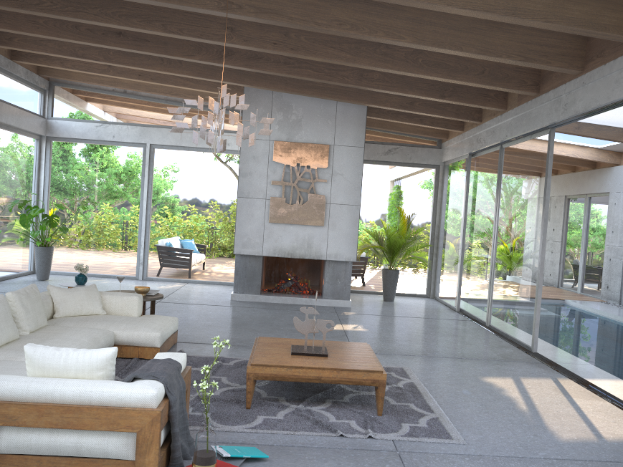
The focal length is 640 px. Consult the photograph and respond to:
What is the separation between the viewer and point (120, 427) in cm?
328

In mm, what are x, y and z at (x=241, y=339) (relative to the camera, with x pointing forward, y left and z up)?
(7375, 813, -1226)

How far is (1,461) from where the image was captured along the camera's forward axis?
331cm

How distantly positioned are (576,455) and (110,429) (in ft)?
9.81

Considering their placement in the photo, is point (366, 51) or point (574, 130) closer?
point (366, 51)

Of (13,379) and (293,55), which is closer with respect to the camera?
(13,379)

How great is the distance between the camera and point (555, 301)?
46.1 feet

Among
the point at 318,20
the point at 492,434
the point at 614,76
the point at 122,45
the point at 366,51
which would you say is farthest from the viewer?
the point at 122,45

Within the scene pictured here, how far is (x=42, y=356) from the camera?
3.47 meters

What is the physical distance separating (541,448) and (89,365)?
2.99 m

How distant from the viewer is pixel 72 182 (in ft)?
41.2

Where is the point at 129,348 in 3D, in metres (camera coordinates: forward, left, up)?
(6.03, 1.72, -1.09)

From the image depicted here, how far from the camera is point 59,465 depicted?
332 centimetres

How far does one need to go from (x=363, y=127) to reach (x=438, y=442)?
703 centimetres

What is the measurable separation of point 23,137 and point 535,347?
31.2 feet

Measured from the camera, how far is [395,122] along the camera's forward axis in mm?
11156

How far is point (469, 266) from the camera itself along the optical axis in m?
10.7

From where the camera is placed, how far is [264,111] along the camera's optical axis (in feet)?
34.4

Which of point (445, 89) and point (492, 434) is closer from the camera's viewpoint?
point (492, 434)

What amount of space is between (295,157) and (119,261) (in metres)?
4.51

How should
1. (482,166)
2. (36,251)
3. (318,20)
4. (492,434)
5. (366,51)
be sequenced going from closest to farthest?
(492,434) < (318,20) < (366,51) < (482,166) < (36,251)

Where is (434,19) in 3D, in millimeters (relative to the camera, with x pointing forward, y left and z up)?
(6398, -1241, 2151)

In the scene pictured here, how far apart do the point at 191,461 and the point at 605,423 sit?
3.27m
